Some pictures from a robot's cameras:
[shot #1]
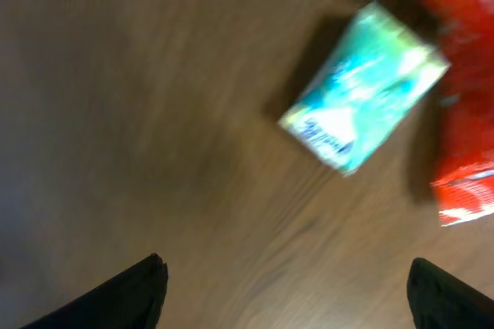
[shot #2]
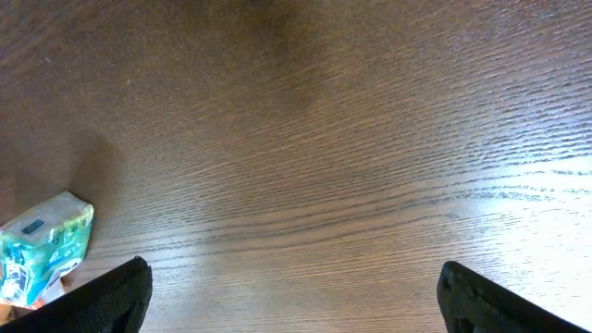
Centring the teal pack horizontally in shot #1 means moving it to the left.
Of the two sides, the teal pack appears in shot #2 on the left.
